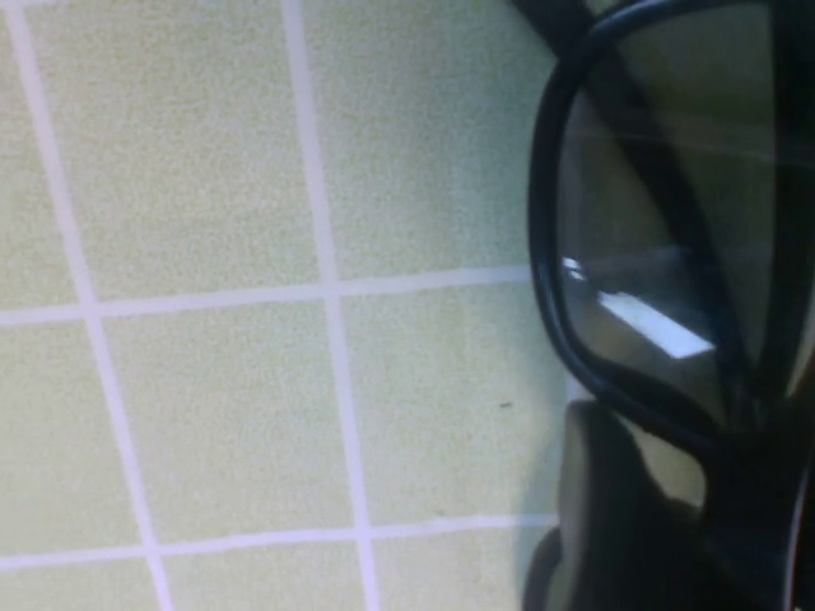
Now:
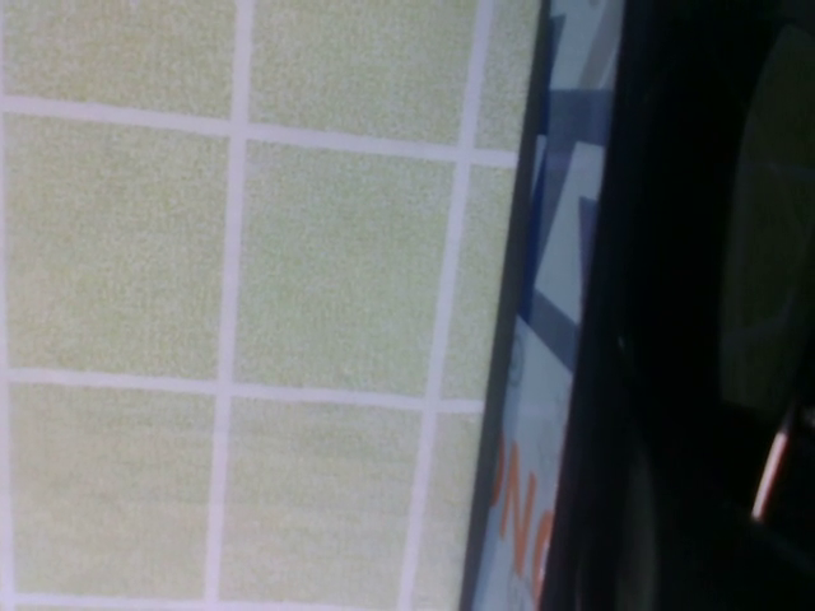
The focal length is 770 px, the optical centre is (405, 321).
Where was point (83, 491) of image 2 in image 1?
out of view
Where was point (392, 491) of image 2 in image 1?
out of view
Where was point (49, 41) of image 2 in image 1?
out of view
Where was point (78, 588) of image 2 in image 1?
out of view
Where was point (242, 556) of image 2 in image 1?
out of view
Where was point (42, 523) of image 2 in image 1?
out of view
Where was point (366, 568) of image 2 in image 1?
out of view
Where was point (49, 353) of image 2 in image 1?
out of view
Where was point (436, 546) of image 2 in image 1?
out of view
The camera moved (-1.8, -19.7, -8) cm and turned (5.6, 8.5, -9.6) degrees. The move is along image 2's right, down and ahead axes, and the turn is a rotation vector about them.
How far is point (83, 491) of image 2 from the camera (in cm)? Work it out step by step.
Match in image 1: out of view, so can't triangulate
Depth: about 15.3 cm
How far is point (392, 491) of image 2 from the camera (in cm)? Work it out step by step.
Match in image 1: out of view, so can't triangulate
Depth: about 15.9 cm
